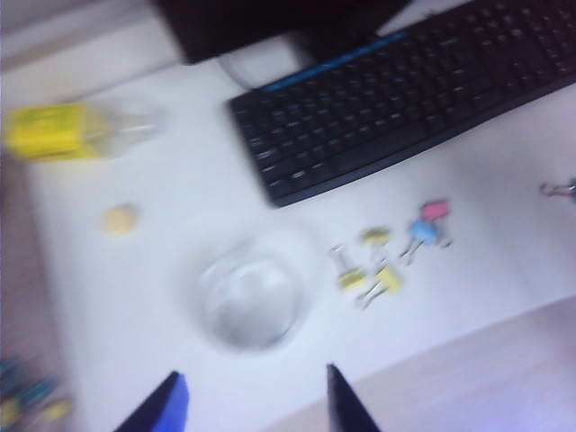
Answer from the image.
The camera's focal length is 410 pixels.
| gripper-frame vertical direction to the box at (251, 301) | Down. |
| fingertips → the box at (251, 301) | 13.6 inches. |
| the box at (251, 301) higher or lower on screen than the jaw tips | Higher. |
